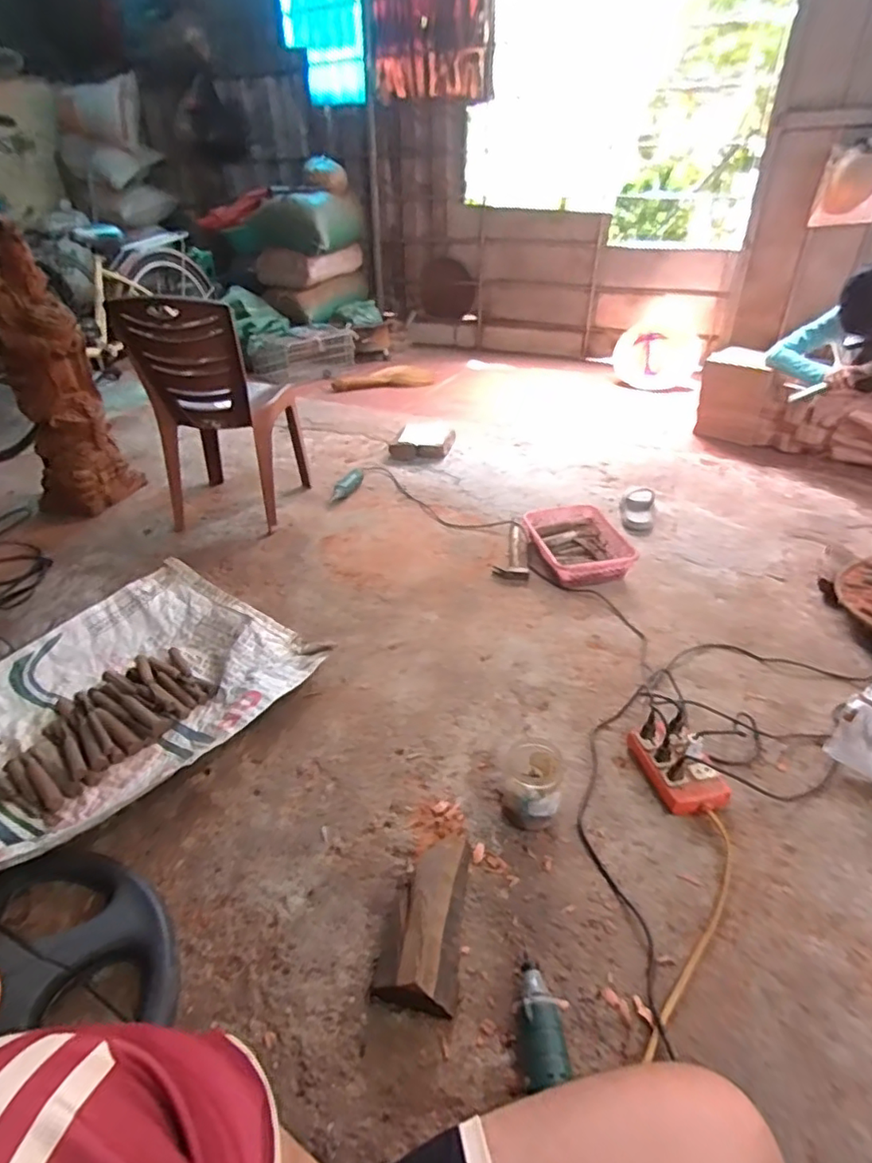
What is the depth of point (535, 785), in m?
0.94
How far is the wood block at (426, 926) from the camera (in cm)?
84.5
